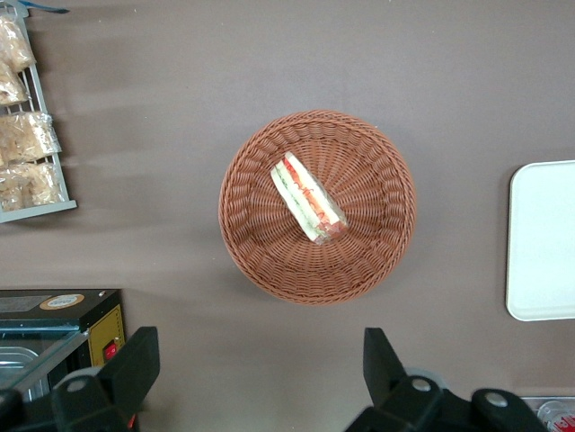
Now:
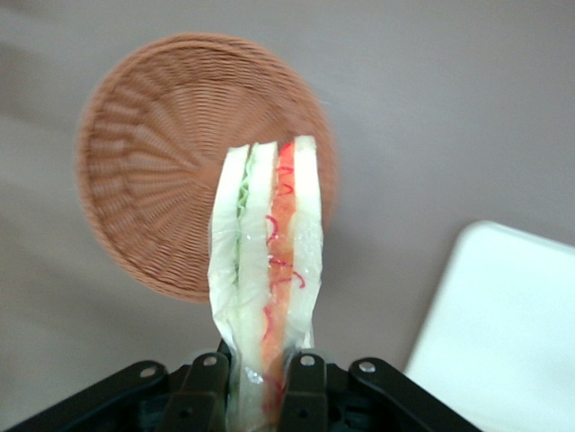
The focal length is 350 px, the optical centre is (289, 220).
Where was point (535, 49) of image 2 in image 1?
[512, 31]
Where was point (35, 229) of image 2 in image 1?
[197, 297]
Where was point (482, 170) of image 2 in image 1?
[506, 129]
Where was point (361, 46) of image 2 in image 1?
[388, 78]
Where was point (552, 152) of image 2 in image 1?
[553, 97]
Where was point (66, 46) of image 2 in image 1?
[179, 160]
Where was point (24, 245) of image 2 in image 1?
[193, 311]
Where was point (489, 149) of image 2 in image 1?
[506, 113]
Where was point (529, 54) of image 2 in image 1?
[509, 37]
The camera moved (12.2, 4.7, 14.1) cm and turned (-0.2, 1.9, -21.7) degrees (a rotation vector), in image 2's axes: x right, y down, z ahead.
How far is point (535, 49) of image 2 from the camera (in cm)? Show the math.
Same point in image 1: (512, 31)
Lens distortion: small
Corrected for the turn = (512, 31) rotated by (0.2, -1.9, 21.7) degrees = (549, 126)
Shift in y = 126 - 49 = 77 px
Pixels from centre = 126 - 220 = -94 px
Depth = (focal length * move down - pixels from centre * move ahead) / shift = (350 * 4.7 - (-94) * 14.1) / 77 = (1645 - (-1325.4)) / 77 = 2970.4 / 77 = 38.6 cm
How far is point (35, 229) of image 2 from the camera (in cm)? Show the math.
Same point in image 1: (197, 297)
Lens distortion: small
Corrected for the turn = (197, 297) rotated by (0.2, -1.9, 21.7) degrees = (163, 255)
Shift in x = 163 - 35 = 128 px
Pixels from centre = 163 - 289 = -126 px
Depth = (focal length * move right - pixels from centre * move ahead) / shift = (350 * 12.2 - (-126) * 14.1) / 128 = (4270 - (-1776.6)) / 128 = 6046.6 / 128 = 47.2 cm
